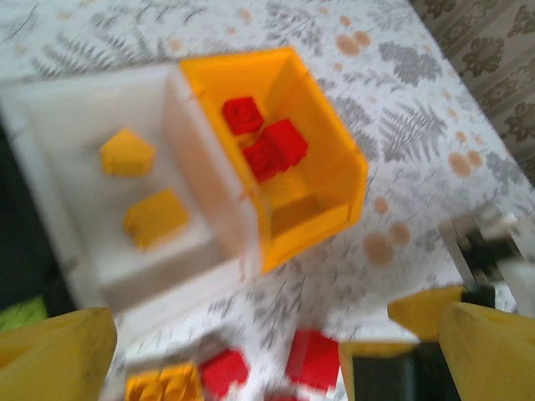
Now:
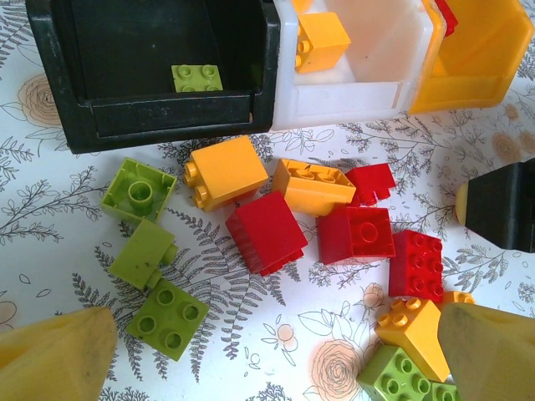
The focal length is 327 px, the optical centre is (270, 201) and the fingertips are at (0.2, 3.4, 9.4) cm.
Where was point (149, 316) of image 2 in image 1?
out of view
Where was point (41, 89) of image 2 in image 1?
out of view
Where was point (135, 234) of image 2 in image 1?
out of view
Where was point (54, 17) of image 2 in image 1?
out of view
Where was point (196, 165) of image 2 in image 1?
out of view
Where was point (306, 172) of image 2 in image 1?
[156, 385]
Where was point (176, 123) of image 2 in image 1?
out of view
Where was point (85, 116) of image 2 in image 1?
out of view
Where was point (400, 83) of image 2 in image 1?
[242, 258]
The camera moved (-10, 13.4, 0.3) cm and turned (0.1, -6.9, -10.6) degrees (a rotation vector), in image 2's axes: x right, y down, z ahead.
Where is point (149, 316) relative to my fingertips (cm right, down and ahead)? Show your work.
In image 1: out of view, so can't triangulate
Estimated depth: about 16.6 cm
Right of the camera = (x - centre x) * depth / focal length = (149 - 270) * 16.6 / 327 = -6.1 cm
Down from the camera = (y - centre y) * depth / focal length = (316 - 201) * 16.6 / 327 = 5.8 cm
Offset = (right, down, depth) - fingertips = (-6.1, 5.8, 16.6) - (0.2, 3.4, 9.4) = (-6.3, 2.4, 7.2) cm
Between the fingers? no
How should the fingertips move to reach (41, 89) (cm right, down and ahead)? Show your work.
In image 1: out of view, so can't triangulate
Estimated depth: about 20.6 cm
Right of the camera: about -14.6 cm
Down from the camera: about -7.1 cm
Offset = (right, down, depth) - fingertips = (-14.6, -7.1, 20.6) - (0.2, 3.4, 9.4) = (-14.8, -10.5, 11.2) cm
Between the fingers? no
